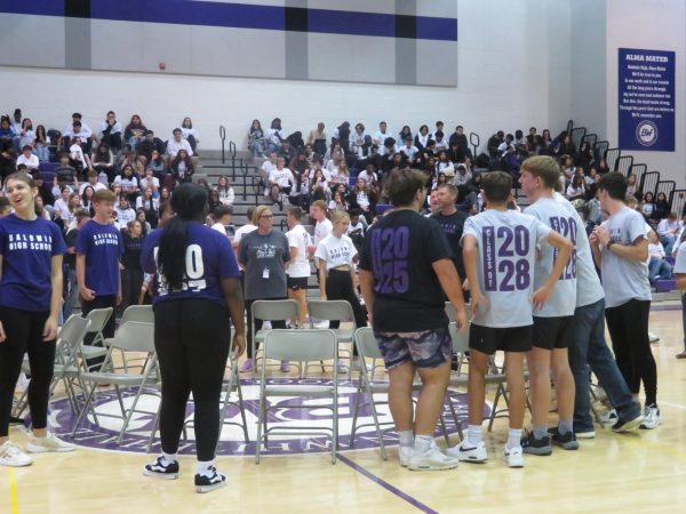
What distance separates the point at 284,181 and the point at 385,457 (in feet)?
41.7

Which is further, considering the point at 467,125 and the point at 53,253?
the point at 467,125

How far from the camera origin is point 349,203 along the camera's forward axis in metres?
16.4

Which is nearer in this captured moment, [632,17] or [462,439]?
[462,439]

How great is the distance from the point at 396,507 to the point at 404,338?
0.99 meters

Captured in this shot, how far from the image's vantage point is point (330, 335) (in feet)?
16.9

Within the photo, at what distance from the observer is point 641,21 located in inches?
816

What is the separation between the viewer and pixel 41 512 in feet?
12.8

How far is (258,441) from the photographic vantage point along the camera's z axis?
4.82 metres

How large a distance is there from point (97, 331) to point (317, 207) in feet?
9.14

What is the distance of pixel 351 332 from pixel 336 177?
406 inches

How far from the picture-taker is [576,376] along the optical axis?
5.16m

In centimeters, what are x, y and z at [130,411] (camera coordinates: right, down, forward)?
(-131, 96, 516)

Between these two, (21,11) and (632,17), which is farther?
(632,17)

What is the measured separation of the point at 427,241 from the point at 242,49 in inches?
608

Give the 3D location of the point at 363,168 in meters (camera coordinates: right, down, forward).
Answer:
(0.44, -1.96, 18.47)

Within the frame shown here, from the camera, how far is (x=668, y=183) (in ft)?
68.9

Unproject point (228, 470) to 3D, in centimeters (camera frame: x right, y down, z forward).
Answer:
(-64, 118, 463)

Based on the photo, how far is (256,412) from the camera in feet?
20.4

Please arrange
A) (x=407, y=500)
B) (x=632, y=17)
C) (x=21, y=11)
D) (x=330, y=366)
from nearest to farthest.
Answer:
1. (x=407, y=500)
2. (x=330, y=366)
3. (x=21, y=11)
4. (x=632, y=17)

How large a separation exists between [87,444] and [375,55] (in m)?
16.1

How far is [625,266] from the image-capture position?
210 inches

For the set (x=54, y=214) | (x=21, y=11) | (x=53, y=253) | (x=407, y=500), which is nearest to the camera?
(x=407, y=500)
